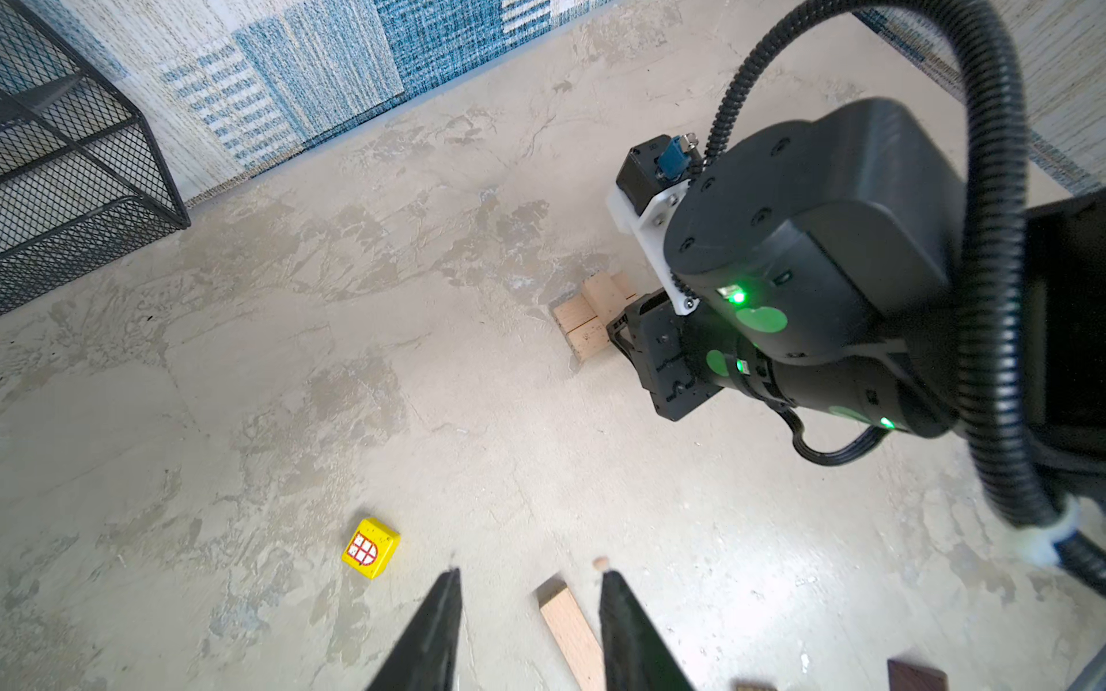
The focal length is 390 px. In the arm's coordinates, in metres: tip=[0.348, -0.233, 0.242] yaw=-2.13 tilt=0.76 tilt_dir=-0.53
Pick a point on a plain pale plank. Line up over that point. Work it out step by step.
Plain pale plank: at (574, 637)
Spot straight below the gripper: (535, 486)
Gap right in the image ≈ 0.027 m
Gap up in the image ≈ -0.092 m
Image right, in the arm's axes = (cos(yaw), sin(yaw)) = (cos(-2.13), sin(-2.13)) = (-0.531, -0.848)
Image up, in the arm's axes = (-sin(yaw), cos(yaw)) = (0.848, -0.531)
Move = gap right · image right + gap up · image up = 0.027 · (-0.531, -0.848) + (-0.092) · (0.848, -0.531) = (-0.092, 0.026) m
Target = tip + move = (0.348, -0.233) + (-0.092, 0.026) = (0.256, -0.207) m
Length of the move = √((-0.092)² + 0.026²) = 0.096 m
Lined up before moving (within 0.02 m)? 0.096 ≥ 0.02, so no
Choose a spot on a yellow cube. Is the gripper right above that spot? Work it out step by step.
Yellow cube: at (370, 548)
Spot straight below the gripper: (535, 486)
Gap right in the image ≈ -0.121 m
Gap up in the image ≈ -0.038 m
Image right, in the arm's axes = (cos(yaw), sin(yaw)) = (cos(-2.13), sin(-2.13)) = (-0.531, -0.848)
Image up, in the arm's axes = (-sin(yaw), cos(yaw)) = (0.848, -0.531)
Move = gap right · image right + gap up · image up = -0.121 · (-0.531, -0.848) + (-0.038) · (0.848, -0.531) = (0.032, 0.123) m
Target = tip + move = (0.348, -0.233) + (0.032, 0.123) = (0.380, -0.110) m
Length of the move = √(0.032² + 0.123²) = 0.127 m
Lined up (within 0.02 m)? 0.127 ≥ 0.02, so no
